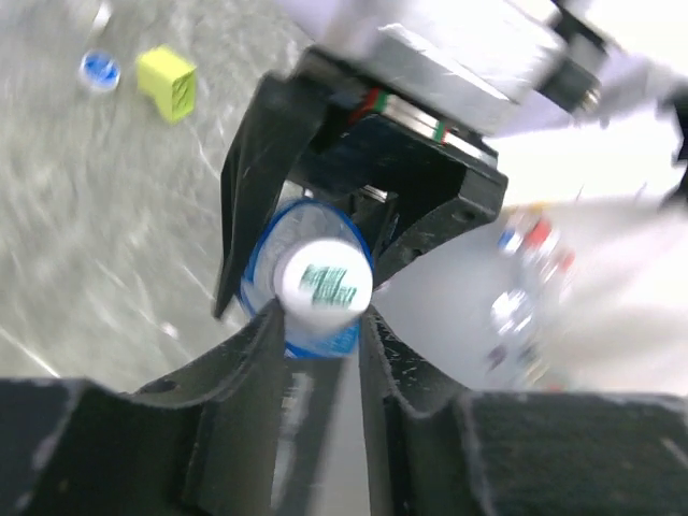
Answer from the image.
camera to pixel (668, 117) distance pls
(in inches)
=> 12.8 inches
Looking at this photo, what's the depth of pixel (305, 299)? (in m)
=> 0.130 meters
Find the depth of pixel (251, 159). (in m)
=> 0.145 meters
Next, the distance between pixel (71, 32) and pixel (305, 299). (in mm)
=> 373 millimeters
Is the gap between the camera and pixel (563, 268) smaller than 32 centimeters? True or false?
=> false
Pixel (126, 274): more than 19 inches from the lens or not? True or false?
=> false
